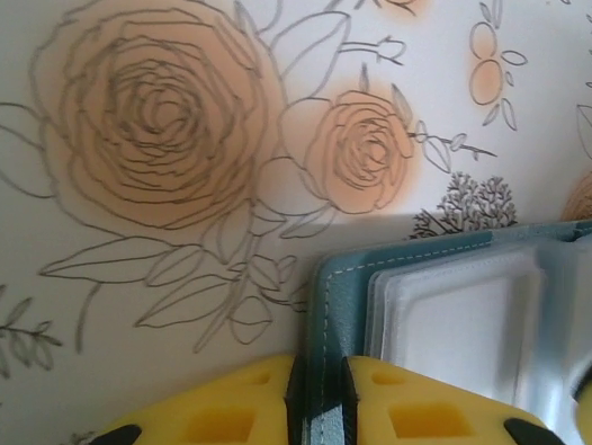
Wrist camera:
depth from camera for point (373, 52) About 9.0 cm.
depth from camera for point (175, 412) About 6.9 cm.
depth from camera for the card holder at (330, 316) About 9.1 cm.
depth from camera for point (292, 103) About 8.3 cm.
